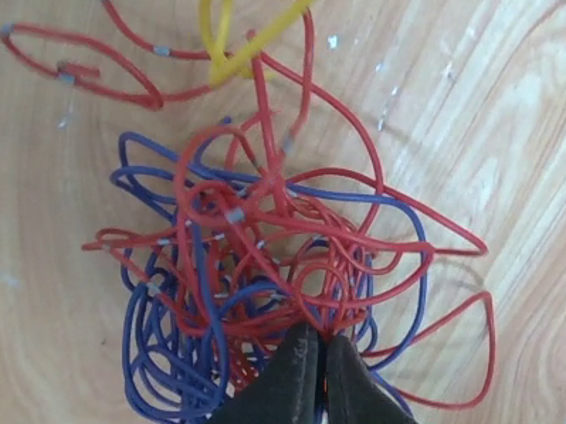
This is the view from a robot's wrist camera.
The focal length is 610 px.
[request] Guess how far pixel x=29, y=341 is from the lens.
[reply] 20.0 cm
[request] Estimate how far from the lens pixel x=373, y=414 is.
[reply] 8.8 cm
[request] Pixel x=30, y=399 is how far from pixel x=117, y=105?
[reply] 10.7 cm
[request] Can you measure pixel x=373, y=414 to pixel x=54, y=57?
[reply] 12.8 cm
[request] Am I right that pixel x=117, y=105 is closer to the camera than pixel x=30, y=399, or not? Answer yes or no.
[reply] Yes
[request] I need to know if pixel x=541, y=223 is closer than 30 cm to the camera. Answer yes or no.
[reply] Yes
